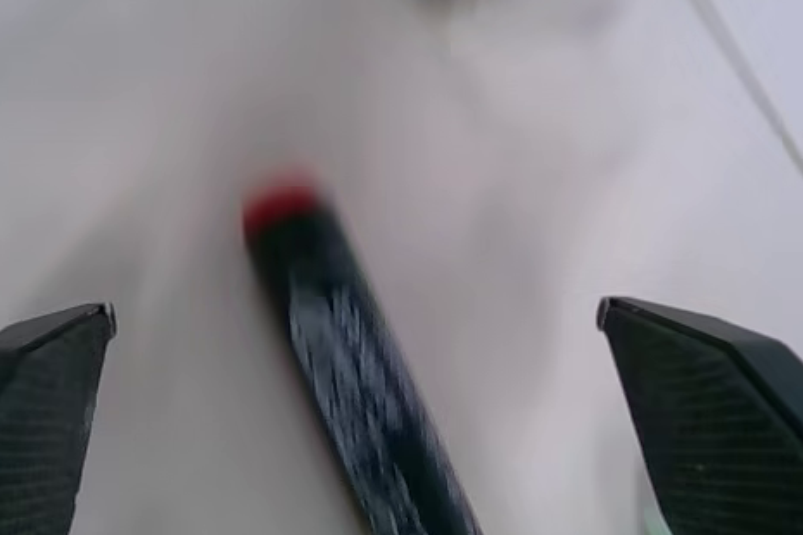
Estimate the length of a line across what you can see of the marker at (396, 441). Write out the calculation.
Real size ≈ 2.1 cm
Edges: (339, 467), (432, 426)
Size in pixels = sqrt((432 - 339)^2 + (467 - 426)^2) = 102 px
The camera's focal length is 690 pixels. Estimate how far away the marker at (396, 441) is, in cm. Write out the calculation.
Distance = focal length * real size / size in pixels = 690 * 2.1 / 102 = 14.2 cm
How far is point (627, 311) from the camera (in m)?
0.096
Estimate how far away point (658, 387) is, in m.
0.087
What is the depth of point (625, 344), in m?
0.097
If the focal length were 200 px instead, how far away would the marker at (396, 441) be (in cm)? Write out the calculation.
Distance = focal length * real size / size in pixels = 200 * 2.1 / 102 = 4.1 cm
